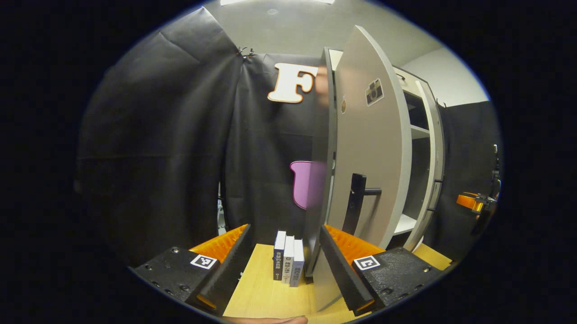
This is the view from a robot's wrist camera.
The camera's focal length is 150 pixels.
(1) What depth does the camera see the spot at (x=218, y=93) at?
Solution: It's about 0.458 meters away.
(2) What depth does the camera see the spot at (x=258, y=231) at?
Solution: It's about 0.705 meters away.
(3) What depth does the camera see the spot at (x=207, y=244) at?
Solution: It's about 0.083 meters away.
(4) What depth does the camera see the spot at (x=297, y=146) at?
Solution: It's about 0.658 meters away.
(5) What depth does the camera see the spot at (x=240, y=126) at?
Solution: It's about 0.619 meters away.
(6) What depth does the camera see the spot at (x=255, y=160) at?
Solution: It's about 0.660 meters away.
